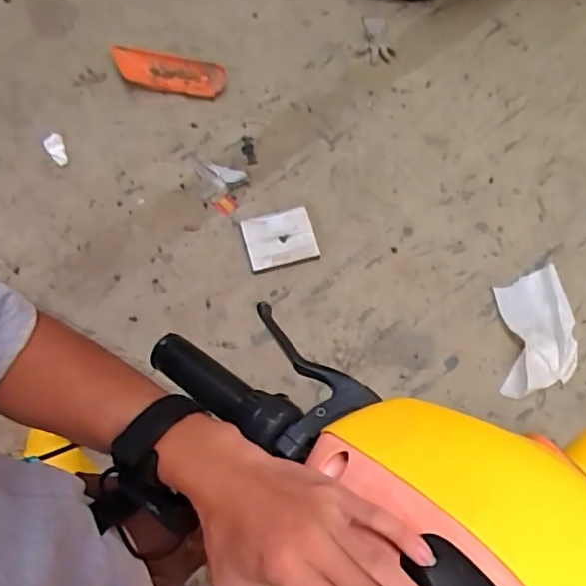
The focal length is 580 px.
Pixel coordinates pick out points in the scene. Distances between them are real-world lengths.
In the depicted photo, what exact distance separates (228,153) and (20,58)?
2.114ft

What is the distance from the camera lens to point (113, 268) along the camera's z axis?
1.485 m

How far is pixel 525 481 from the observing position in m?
0.361

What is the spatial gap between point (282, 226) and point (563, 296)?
29.44 inches

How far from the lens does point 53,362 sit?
41.2cm

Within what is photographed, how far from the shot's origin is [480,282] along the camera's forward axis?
1.481 metres

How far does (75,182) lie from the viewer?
1567 millimetres

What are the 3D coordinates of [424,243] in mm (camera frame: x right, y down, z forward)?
(346, -130, 1503)

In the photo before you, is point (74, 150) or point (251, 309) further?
point (74, 150)

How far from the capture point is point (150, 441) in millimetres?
388

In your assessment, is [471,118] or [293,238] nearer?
[293,238]

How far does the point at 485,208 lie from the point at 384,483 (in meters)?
1.315

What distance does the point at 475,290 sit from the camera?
58.26 inches

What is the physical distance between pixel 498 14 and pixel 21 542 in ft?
5.960

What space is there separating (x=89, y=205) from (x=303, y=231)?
544mm

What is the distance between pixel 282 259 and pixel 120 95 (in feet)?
2.118

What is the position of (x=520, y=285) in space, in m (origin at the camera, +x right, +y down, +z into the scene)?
(0.591, -0.021, 1.466)

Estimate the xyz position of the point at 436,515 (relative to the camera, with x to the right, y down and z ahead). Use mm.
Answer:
(89, 137, 342)

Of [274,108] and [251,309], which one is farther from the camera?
[274,108]

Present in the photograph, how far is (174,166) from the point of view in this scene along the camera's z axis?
1.561 m

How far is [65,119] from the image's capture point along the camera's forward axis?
1.607 metres
